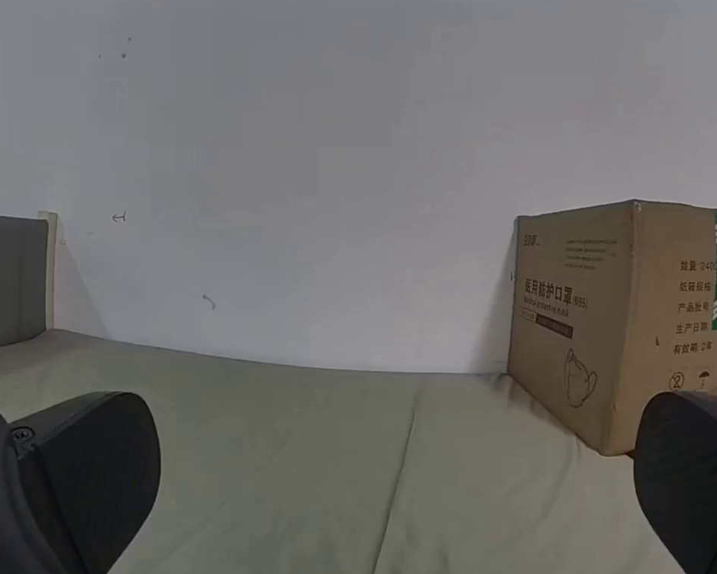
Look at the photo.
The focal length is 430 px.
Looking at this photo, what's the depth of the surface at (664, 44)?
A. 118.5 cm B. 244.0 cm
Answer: A
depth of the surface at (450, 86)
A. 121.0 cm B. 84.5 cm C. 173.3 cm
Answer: A
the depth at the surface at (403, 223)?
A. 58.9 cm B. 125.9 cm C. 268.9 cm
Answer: B
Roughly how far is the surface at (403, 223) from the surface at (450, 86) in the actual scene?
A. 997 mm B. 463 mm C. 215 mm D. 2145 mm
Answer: B
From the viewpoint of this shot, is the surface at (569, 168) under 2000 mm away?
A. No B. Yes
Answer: B
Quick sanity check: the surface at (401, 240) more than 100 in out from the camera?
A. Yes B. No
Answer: B
